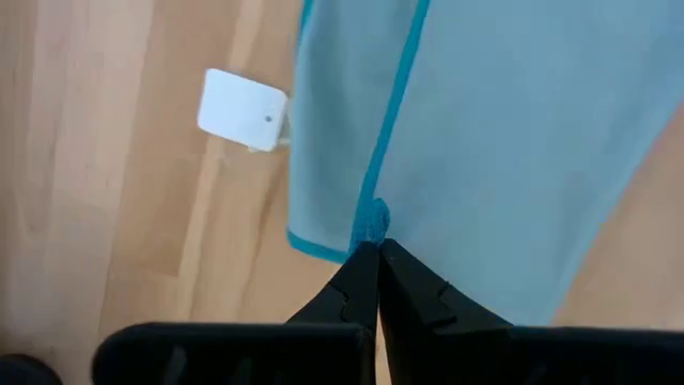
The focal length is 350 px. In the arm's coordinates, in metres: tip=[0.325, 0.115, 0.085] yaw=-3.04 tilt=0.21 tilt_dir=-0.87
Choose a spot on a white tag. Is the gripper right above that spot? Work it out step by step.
White tag: at (245, 110)
Going straight down, the gripper lands at: (382, 203)
Gap right in the picture ≈ -0.078 m
Gap up in the picture ≈ 0.052 m
Picture right, in the arm's axes = (cos(yaw), sin(yaw)) = (cos(-3.04), sin(-3.04)) = (-0.995, -0.101)
Picture up, in the arm's axes = (-sin(yaw), cos(yaw)) = (0.101, -0.995)
Move = gap right · picture right + gap up · picture up = -0.078 · (-0.995, -0.101) + 0.052 · (0.101, -0.995) = (0.083, -0.044) m
Target = tip + move = (0.325, 0.115) + (0.083, -0.044) = (0.408, 0.071) m
Length of the move = √(0.083² + (-0.044)²) = 0.094 m
Lined up (within 0.02 m)? 0.094 ≥ 0.02, so no
